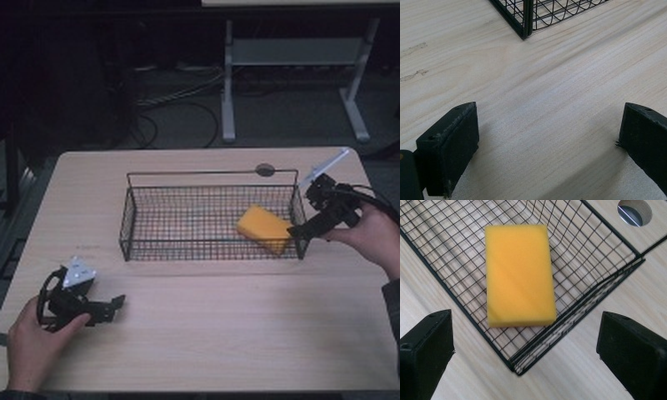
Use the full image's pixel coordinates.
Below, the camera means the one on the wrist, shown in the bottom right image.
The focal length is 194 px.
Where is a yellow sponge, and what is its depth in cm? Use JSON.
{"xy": [520, 274], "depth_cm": 20.0}
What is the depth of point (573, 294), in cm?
23.5
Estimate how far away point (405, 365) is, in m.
0.063
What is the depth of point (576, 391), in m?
0.209
